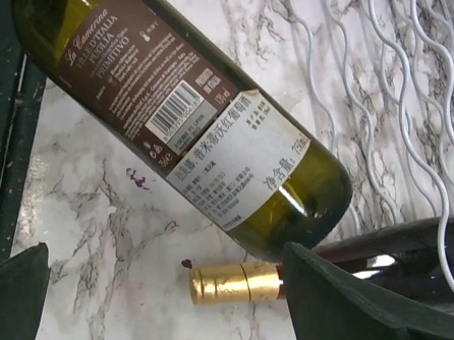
nearer jaws the wine bottle at (116, 47) vs the gold cap at (240, 282) - The wine bottle.
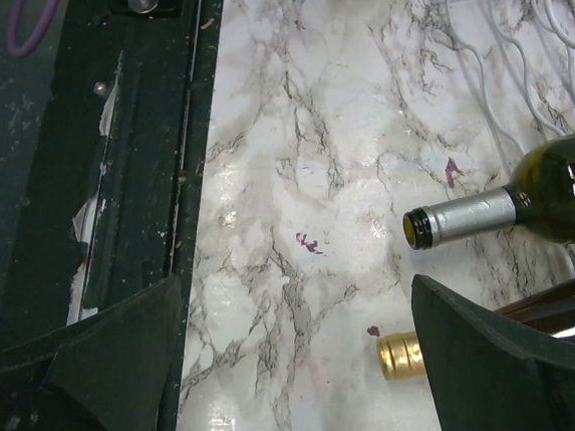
nearer jaws the green wine bottle at (564, 194) vs the gold cap at (399, 350) - The gold cap.
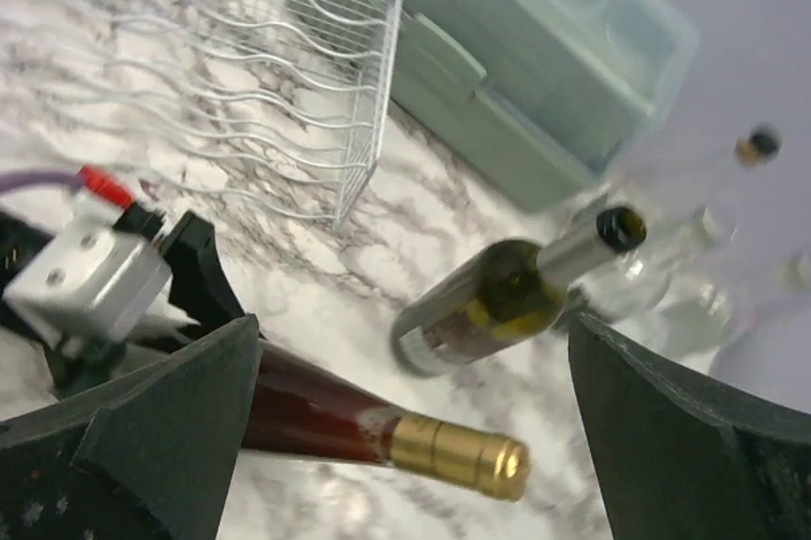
nearer jaws the gold cap at (487, 462) vs the wine bottle at (502, 298) - The gold cap.
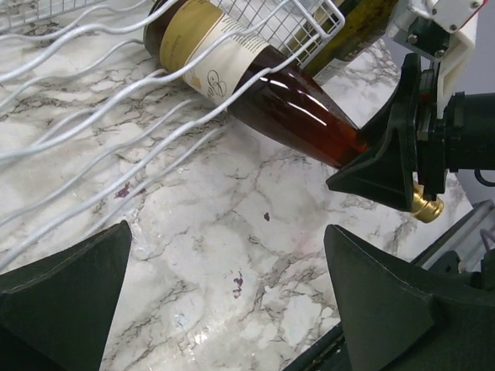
nearer jaws the wine bottle at (284, 106) vs the gold cap at (427, 211) - The wine bottle.
